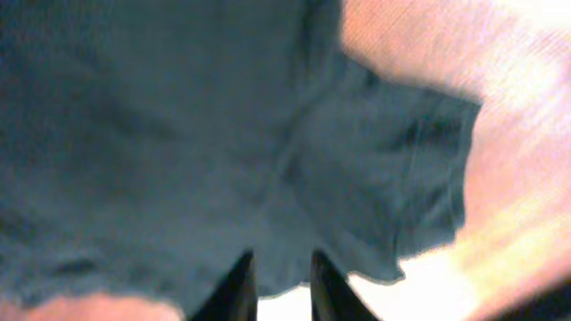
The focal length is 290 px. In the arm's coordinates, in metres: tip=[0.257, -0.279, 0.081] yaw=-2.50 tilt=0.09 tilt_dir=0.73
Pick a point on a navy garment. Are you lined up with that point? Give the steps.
Navy garment: pixel (207, 142)
Going straight down, the gripper lands at: (298, 151)
Gap right in the picture ~ -0.055 m
Gap up in the picture ~ 0.005 m
Picture right, in the arm's axes = (cos(yaw), sin(yaw)) = (cos(-2.50), sin(-2.50)) = (-0.801, -0.598)
Picture up, in the arm's axes = (-sin(yaw), cos(yaw)) = (0.598, -0.801)
Move = gap right * picture right + gap up * picture up = -0.055 * (-0.801, -0.598) + 0.005 * (0.598, -0.801) = (0.047, 0.029) m
Target = tip + move = (0.257, -0.279) + (0.047, 0.029) = (0.304, -0.250) m
Distance to move = sqrt(0.047**2 + 0.029**2) = 0.055 m
Lined up (within 0.02 m)? 0.055 >= 0.02, so no
